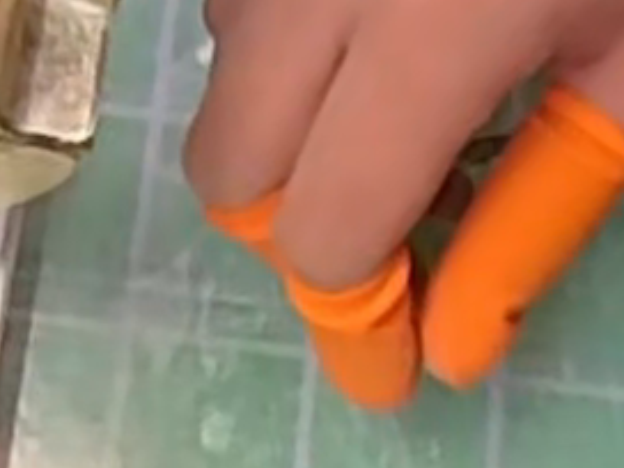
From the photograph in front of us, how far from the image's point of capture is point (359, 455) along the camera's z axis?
0.36 metres

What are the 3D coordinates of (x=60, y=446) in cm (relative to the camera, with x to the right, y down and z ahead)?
(-5.1, 4.3, 34.9)

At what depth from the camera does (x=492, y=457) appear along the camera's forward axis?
356 mm

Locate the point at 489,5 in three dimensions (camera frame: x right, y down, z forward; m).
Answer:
(0.027, -0.035, 0.264)

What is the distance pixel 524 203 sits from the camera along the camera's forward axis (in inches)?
11.83

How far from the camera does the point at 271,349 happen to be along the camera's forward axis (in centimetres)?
35.9

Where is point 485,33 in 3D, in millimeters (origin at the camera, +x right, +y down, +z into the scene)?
(26, -31, 266)

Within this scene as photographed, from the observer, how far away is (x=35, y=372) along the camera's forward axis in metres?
0.35

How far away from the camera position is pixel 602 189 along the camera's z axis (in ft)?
0.98

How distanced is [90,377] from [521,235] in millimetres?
101

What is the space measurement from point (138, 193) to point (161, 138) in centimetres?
1.3

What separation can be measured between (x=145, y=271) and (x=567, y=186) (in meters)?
0.10

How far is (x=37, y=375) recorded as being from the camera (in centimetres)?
35.2

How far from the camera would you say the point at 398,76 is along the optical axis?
0.877 feet

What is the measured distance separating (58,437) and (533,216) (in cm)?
11.1

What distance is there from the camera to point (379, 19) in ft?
0.87
